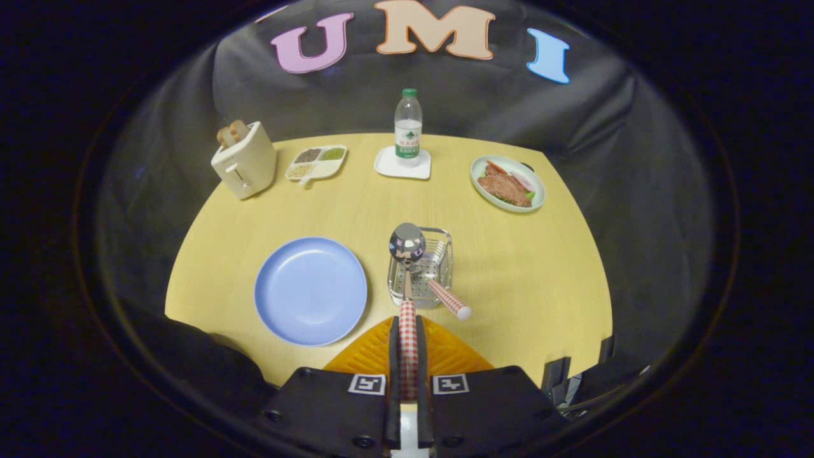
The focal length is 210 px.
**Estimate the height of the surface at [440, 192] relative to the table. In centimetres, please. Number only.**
0.0

